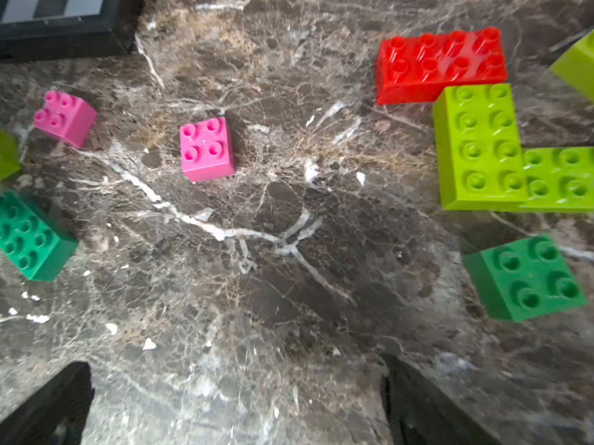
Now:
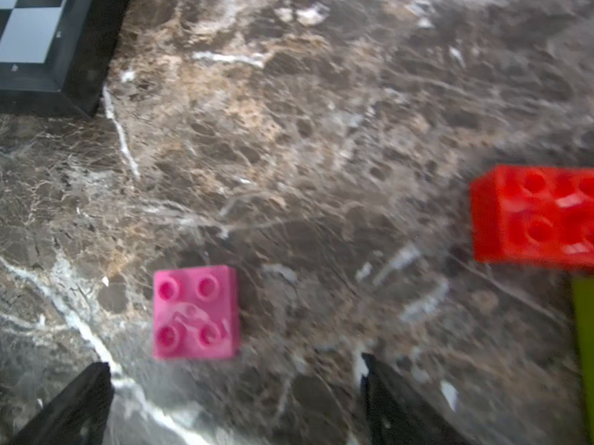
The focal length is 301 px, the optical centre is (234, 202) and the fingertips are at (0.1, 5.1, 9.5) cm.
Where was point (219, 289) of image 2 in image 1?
[220, 125]
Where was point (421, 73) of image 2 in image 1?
[346, 1]
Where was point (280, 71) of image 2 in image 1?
[254, 10]
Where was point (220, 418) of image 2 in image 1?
[224, 213]
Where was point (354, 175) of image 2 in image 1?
[303, 66]
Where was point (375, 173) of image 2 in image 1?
[316, 64]
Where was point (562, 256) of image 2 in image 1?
[415, 82]
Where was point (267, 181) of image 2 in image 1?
[248, 77]
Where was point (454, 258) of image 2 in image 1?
[365, 105]
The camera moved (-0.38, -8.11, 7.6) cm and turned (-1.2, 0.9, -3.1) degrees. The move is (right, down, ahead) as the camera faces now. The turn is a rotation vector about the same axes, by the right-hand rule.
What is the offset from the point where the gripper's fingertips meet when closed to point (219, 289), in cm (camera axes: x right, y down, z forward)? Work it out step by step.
In image 1: (220, 125)
Lens distortion: small, but non-square pixels can throw off triangulation
Depth ≈ 11.6 cm
Right of the camera ≈ -0.6 cm
Down from the camera ≈ 3.1 cm
From the fingertips = (right, down, depth) - fingertips = (-0.6, 3.1, 11.6) - (0.1, 5.1, 9.5) = (-0.7, -2.0, 2.1) cm
Between the fingers? no
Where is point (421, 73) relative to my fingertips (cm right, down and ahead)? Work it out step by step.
In image 1: (346, 1)
Lens distortion: small, but non-square pixels can throw off triangulation
Depth ≈ 14.6 cm
Right of the camera ≈ 9.1 cm
Down from the camera ≈ -5.9 cm
From the fingertips = (right, down, depth) - fingertips = (9.1, -5.9, 14.6) - (0.1, 5.1, 9.5) = (9.0, -11.0, 5.1) cm
Between the fingers? no
